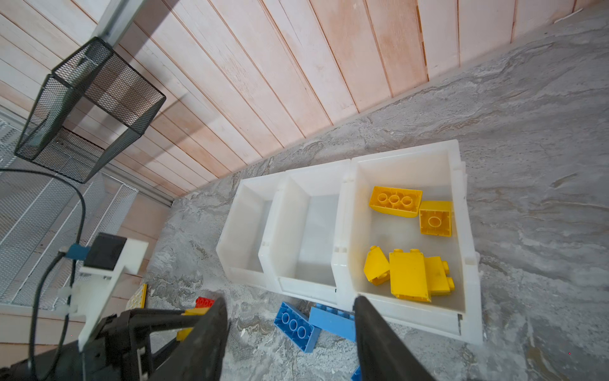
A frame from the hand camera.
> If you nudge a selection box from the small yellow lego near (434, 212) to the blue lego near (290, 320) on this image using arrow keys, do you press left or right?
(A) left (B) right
(A) left
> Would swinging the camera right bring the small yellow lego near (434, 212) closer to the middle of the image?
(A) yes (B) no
(A) yes
